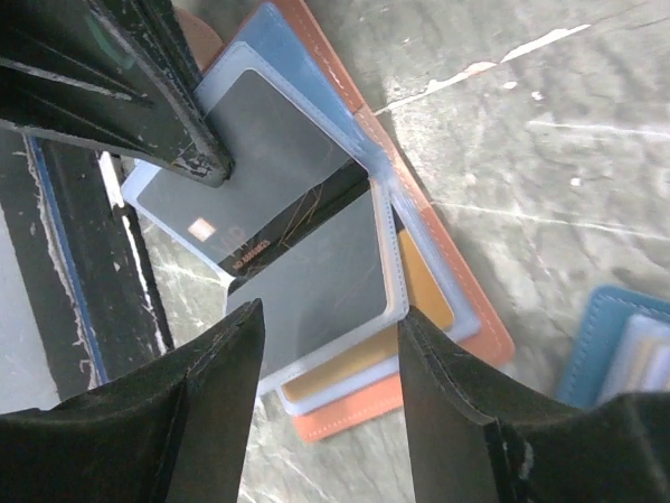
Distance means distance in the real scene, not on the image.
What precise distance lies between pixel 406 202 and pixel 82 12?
0.372 ft

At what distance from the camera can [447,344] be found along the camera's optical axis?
0.105 meters

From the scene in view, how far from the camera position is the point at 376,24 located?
170 mm

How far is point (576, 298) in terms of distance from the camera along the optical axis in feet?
0.494

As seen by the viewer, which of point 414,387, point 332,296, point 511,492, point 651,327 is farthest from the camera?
point 332,296

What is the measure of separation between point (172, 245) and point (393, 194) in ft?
0.422

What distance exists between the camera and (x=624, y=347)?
0.137m

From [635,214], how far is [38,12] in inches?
7.10

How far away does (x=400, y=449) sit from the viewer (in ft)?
0.639

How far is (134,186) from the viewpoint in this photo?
0.195 m

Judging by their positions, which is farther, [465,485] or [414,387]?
[414,387]

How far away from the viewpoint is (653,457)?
0.030m

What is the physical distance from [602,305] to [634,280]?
1.2 centimetres

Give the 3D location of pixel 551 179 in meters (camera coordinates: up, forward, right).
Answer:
(0.022, 0.149, 0.067)

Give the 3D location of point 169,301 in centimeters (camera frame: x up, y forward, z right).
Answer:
(-2.6, 25.4, -8.6)

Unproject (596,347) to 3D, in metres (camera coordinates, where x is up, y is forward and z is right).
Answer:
(-0.029, 0.145, 0.080)

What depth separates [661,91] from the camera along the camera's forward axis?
130 mm

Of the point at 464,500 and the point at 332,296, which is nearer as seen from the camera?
the point at 464,500

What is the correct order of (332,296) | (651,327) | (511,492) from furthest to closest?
(332,296) → (651,327) → (511,492)

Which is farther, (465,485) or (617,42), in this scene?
(617,42)

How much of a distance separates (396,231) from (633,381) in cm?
8.2

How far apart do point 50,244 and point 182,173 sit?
0.169 m

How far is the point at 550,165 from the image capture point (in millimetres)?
148
